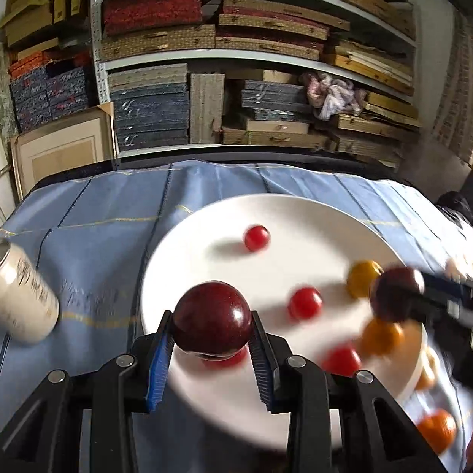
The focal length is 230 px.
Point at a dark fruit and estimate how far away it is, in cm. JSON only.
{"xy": [211, 317], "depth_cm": 9.9}
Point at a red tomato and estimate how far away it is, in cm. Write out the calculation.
Pixel: (257, 236)
Edges: (244, 243), (268, 232)
Span in pixels = sqrt((268 - 244)^2 + (243 - 232)^2) = 26 px
True span: about 2.7 cm
Distance from the camera = focal length * true span / span in pixels = 230 * 2.7 / 26 = 23.9 cm
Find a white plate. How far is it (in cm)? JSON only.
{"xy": [316, 241], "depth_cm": 25.0}
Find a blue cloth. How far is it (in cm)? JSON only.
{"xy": [91, 234], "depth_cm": 27.9}
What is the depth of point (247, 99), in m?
0.973
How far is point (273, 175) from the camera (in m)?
0.391
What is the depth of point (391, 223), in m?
0.297
